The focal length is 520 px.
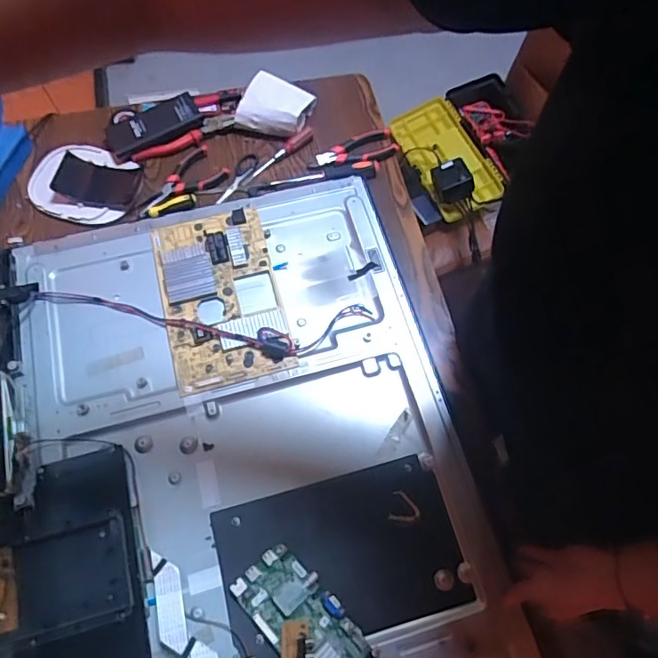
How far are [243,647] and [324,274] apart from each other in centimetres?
48.8

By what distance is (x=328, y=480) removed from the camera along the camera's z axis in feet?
2.193

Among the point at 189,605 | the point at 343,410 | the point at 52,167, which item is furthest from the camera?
the point at 52,167

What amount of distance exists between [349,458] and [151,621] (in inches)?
11.69

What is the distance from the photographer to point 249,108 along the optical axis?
81.4 centimetres

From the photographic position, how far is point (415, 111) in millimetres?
1134

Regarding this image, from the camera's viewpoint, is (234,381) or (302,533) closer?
(302,533)

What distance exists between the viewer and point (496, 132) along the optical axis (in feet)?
3.734

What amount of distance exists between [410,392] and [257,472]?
0.753 feet

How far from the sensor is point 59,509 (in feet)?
2.519

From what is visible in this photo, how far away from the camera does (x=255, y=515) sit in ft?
2.143

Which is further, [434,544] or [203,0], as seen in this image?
[434,544]

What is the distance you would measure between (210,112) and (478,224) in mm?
588

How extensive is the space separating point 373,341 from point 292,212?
24.3 centimetres

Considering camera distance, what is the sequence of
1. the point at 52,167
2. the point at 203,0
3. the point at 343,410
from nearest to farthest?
the point at 203,0 → the point at 343,410 → the point at 52,167

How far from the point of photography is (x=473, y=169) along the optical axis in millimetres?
1107

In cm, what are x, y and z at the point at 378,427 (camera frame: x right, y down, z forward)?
(6.6, 13.1, 69.6)

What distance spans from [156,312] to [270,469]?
0.906ft

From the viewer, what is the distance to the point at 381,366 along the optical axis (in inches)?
28.44

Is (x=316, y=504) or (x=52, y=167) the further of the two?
(x=52, y=167)

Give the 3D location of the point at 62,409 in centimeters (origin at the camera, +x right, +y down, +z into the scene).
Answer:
(-35.4, 10.7, 69.4)

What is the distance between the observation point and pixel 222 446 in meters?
0.685

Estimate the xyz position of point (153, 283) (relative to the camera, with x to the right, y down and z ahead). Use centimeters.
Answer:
(-25.7, -6.7, 76.3)
